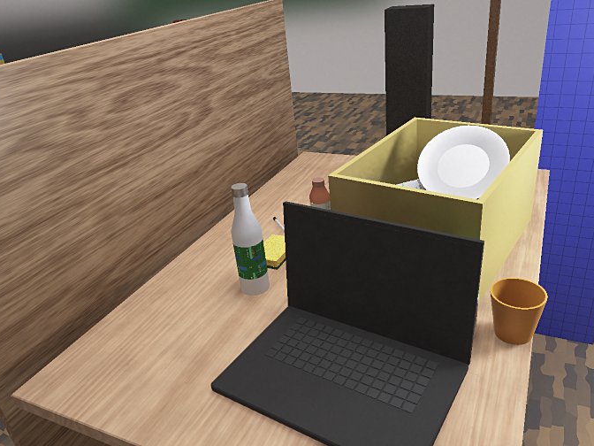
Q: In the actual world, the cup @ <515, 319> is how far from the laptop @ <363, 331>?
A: 24.9 cm
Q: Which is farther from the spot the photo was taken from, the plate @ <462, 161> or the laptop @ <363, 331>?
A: the plate
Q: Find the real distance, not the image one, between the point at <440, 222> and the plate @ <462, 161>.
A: 25.7 cm
